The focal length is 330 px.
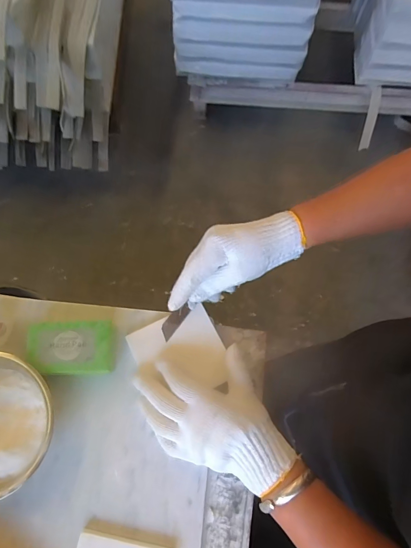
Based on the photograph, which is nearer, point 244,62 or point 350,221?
point 350,221

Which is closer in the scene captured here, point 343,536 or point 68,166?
point 343,536

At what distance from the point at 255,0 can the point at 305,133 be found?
0.589 metres

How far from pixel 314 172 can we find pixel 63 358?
1438 millimetres

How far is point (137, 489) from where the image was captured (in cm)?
31.1

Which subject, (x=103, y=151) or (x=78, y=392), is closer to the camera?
(x=78, y=392)

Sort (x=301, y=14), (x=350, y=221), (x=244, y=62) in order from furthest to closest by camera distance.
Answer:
(x=244, y=62)
(x=301, y=14)
(x=350, y=221)

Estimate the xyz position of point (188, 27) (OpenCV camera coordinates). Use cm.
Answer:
(-6.9, -82.2, 132.4)

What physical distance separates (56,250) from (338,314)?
1.117 metres

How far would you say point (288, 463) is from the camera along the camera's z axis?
28.3 centimetres

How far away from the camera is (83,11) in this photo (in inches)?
48.56

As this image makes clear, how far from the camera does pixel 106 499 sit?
12.07 inches

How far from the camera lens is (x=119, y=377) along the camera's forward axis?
371 mm

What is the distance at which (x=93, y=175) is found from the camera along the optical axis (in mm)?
1349

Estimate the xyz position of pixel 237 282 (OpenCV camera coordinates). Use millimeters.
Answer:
(34, 16, 372)

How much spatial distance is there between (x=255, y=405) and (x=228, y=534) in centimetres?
15.0

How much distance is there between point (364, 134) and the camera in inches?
61.37

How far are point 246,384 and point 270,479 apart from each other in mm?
96

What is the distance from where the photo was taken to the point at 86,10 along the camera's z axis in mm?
1254

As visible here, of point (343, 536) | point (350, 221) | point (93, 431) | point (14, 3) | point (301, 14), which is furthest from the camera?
point (301, 14)

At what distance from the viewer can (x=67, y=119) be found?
1.192m

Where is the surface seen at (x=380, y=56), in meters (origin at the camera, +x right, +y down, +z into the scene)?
(0.593, -0.716, 1.337)

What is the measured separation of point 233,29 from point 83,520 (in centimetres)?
148.6
